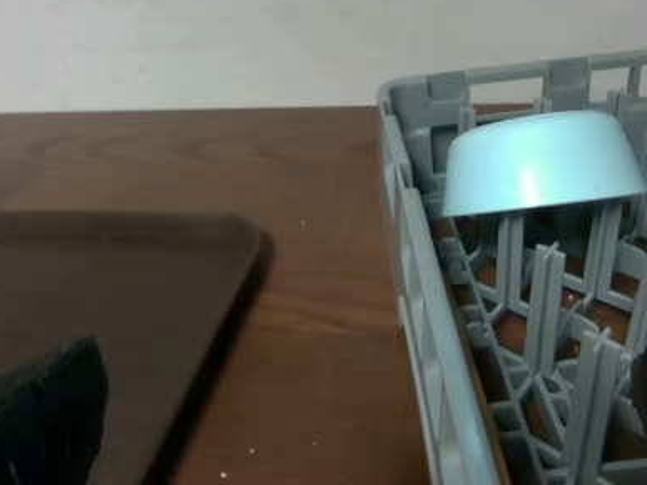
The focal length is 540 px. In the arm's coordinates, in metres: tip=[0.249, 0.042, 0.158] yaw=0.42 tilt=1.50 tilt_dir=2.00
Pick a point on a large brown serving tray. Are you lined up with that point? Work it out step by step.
Large brown serving tray: at (15, 283)
Spot straight below the gripper: below the picture
Offset right in the picture ≈ -0.287 m
Offset up in the picture ≈ 0.251 m
Picture right, in the arm's axes = (cos(yaw), sin(yaw)) = (cos(0.42), sin(0.42)) = (0.913, 0.408)
Picture up, in the arm's axes = (-sin(yaw), cos(yaw)) = (-0.408, 0.913)
Move = offset right · picture right + offset up · picture up = -0.287 · (0.913, 0.408) + 0.251 · (-0.408, 0.913) = (-0.364, 0.112) m
Target = tip + move = (0.249, 0.042) + (-0.364, 0.112) = (-0.115, 0.154) m
Length of the move = √((-0.364)² + 0.112²) = 0.381 m
Lined up (within 0.02 m)? 0.381 ≥ 0.02, so no
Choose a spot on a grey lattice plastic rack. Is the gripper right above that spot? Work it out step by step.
Grey lattice plastic rack: at (554, 395)
Spot straight below the gripper: below the picture
Offset right in the picture ≈ 0.077 m
Offset up in the picture ≈ 0.122 m
Picture right, in the arm's axes = (cos(yaw), sin(yaw)) = (cos(0.42), sin(0.42)) = (0.913, 0.408)
Picture up, in the arm's axes = (-sin(yaw), cos(yaw)) = (-0.408, 0.913)
Move = offset right · picture right + offset up · picture up = 0.077 · (0.913, 0.408) + 0.122 · (-0.408, 0.913) = (0.021, 0.143) m
Target = tip + move = (0.249, 0.042) + (0.021, 0.143) = (0.270, 0.185) m
Length of the move = √(0.021² + 0.143²) = 0.145 m
Lined up (within 0.02 m)? 0.145 ≥ 0.02, so no
